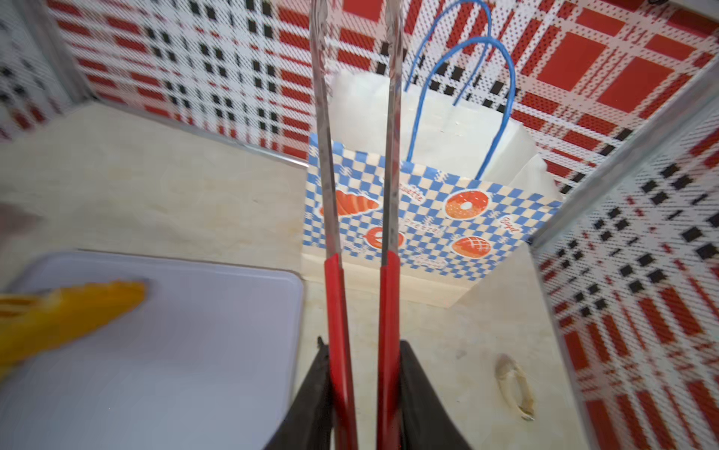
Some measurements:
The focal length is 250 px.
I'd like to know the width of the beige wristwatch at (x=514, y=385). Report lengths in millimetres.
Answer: 46 mm
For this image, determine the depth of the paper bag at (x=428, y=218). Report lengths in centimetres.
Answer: 29.3 cm
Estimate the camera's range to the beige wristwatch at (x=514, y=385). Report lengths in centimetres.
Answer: 38.9 cm
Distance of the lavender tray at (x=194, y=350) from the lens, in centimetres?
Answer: 34.1 cm
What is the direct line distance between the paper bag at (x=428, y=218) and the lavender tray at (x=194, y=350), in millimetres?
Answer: 351 mm
